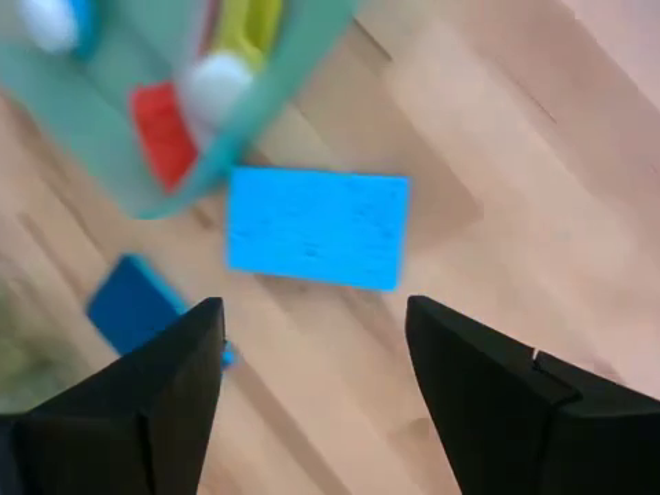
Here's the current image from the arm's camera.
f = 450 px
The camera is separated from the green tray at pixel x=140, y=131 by 24.9cm.
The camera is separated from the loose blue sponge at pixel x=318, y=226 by 25.7cm.
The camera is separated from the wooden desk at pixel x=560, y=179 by 23.7cm.
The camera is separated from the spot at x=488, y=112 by 24.0cm.
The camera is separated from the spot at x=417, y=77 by 24.6cm.
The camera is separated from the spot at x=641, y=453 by 5.0cm.
